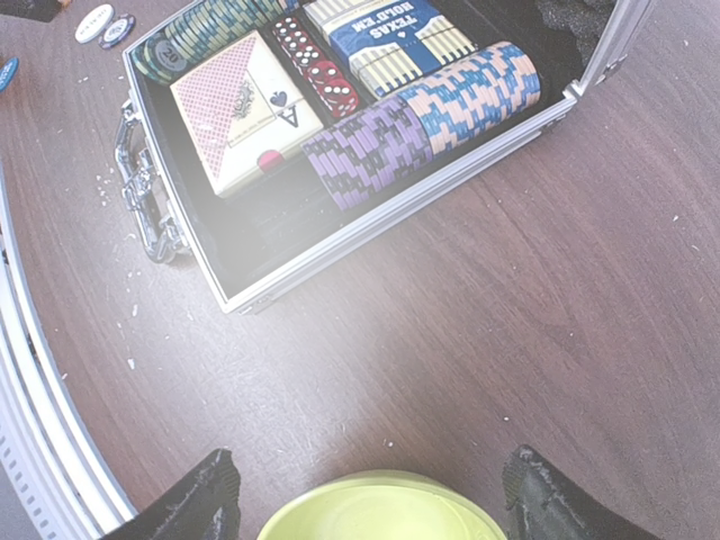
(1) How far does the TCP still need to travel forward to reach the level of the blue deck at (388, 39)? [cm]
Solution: Around 15.7 cm to go.
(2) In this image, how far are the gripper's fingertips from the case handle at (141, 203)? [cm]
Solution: It measures 19.9 cm.
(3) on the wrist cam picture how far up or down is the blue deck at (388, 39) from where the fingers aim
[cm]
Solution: 12.8 cm up relative to the gripper axis.
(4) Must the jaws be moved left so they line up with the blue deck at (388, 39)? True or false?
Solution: False.
